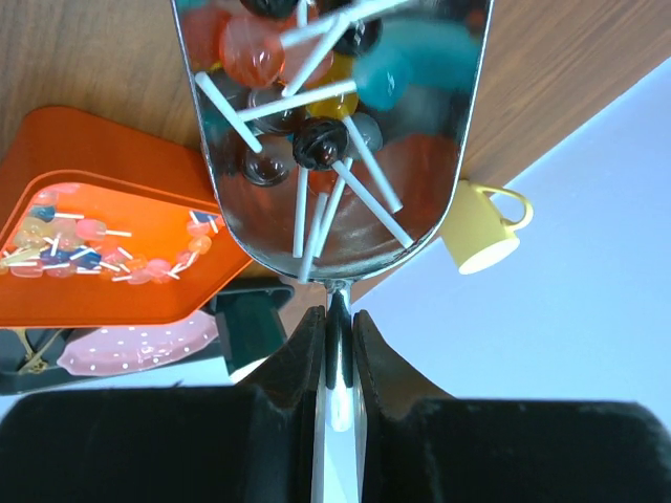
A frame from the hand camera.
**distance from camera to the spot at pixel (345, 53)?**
Approximately 10.5 cm

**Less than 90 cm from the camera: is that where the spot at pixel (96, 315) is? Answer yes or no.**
Yes

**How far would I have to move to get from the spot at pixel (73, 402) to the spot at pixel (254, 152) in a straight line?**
Approximately 9.4 cm

